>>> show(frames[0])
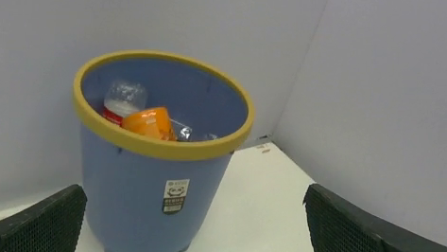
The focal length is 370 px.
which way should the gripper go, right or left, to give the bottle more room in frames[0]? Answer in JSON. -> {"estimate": "right"}
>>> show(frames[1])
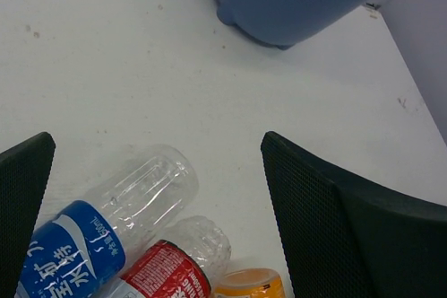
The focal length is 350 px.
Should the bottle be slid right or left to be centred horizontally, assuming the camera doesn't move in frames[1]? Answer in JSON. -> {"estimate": "right"}
